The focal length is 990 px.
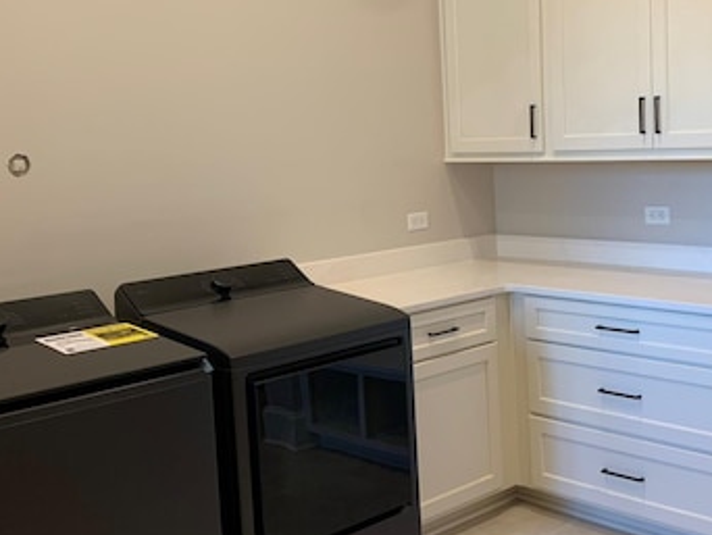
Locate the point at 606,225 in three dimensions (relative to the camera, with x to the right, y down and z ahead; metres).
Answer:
(1.03, -0.17, 3.98)

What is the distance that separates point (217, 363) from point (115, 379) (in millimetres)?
319

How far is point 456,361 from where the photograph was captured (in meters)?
3.47

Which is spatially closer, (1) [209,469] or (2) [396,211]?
(1) [209,469]

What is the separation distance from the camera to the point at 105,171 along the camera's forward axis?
10.6 ft

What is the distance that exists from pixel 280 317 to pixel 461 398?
2.75 ft

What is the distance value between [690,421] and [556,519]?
0.76 metres

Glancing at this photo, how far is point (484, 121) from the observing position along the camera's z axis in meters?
4.04

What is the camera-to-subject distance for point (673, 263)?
3744mm

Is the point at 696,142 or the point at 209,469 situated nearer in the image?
the point at 209,469

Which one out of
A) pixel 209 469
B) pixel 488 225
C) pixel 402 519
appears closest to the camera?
pixel 209 469

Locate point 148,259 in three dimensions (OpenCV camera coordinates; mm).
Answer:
(-678, -29, 3348)

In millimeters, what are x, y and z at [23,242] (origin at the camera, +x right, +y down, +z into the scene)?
(-983, -77, 3057)

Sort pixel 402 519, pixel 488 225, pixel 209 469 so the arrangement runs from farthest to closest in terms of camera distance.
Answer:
pixel 488 225 > pixel 402 519 > pixel 209 469

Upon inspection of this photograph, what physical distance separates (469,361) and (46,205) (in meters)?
1.49

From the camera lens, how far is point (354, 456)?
2.97 m

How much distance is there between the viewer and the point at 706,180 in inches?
142

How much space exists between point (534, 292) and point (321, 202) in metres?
0.88

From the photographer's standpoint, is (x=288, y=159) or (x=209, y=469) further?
(x=288, y=159)

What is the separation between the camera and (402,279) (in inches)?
152

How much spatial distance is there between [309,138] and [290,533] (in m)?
1.54

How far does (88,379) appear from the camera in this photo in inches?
94.8

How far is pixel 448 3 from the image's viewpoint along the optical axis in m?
4.08
